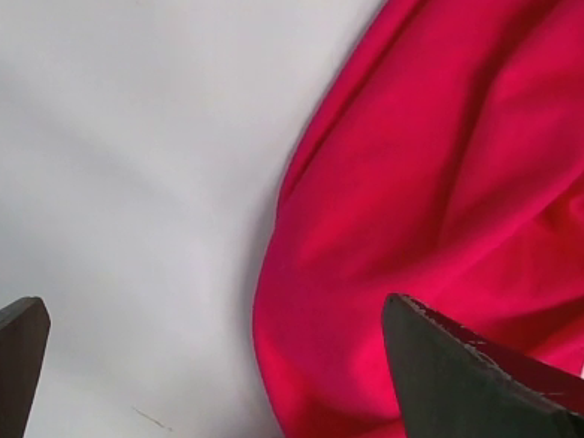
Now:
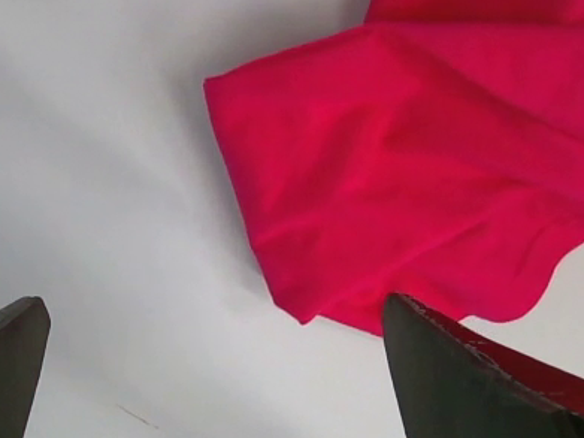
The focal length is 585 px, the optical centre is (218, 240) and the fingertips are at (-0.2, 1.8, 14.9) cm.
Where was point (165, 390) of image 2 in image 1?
[175, 393]
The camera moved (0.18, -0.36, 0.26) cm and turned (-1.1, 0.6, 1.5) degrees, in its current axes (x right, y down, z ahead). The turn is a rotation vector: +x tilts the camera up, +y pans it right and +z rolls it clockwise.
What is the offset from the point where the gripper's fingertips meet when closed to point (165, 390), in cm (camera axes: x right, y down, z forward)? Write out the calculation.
Match in image 1: (175, 393)
Lens distortion: small
Corrected for the turn = (175, 393) rotated by (1.1, -0.6, -1.5) degrees = (173, 382)
Shift in x = 173 − 165 = 8 px, too small to triangulate
Depth ≈ 28.8 cm
Right of the camera = (x − centre x) × depth / focal length = (165 − 218) × 28.8 / 585 = -2.6 cm
Down from the camera = (y − centre y) × depth / focal length = (390 − 240) × 28.8 / 585 = 7.4 cm
From the fingertips = (right, down, depth) − fingertips = (-2.6, 7.4, 28.8) − (-0.2, 1.8, 14.9) = (-2.4, 5.6, 13.9) cm
Between the fingers? no
